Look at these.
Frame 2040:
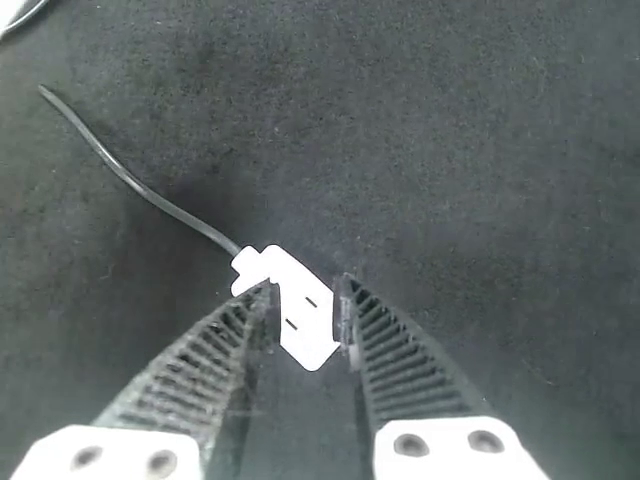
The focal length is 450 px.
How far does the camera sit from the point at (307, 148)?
21.2cm.
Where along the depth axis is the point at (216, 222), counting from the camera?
20.7cm.
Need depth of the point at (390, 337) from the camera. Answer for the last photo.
10.7cm.
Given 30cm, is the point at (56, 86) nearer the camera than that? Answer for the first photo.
Yes.
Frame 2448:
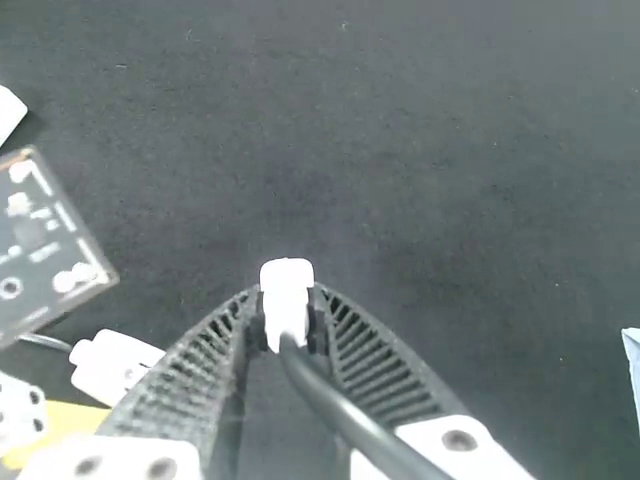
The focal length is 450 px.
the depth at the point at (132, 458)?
7.3cm.
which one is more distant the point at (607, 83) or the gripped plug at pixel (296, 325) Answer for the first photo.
The point at (607, 83).
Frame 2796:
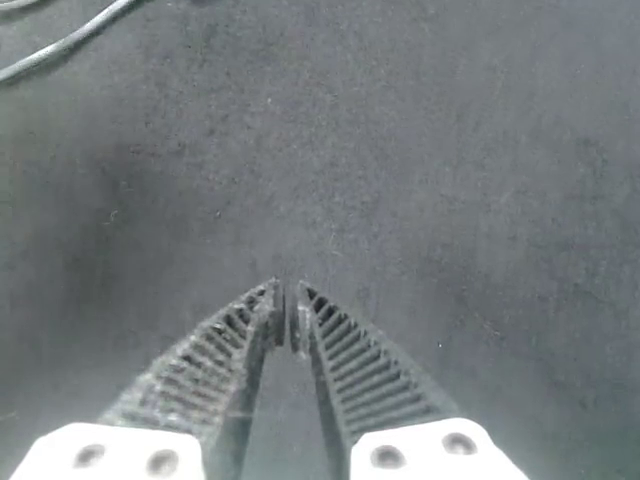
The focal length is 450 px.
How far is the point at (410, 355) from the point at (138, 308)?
13.3cm.
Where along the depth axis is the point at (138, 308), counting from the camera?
21.7cm.
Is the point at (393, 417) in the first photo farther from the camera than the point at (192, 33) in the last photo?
No.
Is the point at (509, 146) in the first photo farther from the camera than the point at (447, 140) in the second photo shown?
No.
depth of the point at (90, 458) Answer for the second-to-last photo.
7.3cm.
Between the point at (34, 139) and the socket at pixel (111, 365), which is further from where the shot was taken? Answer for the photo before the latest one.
The point at (34, 139).
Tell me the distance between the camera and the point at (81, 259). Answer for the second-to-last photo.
23.9cm.
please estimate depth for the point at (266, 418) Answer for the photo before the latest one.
21.6cm.
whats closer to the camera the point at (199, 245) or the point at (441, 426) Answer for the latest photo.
The point at (441, 426).
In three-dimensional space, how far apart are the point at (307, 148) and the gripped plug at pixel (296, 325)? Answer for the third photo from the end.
8.3cm.
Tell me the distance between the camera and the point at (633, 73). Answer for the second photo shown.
28.6cm.
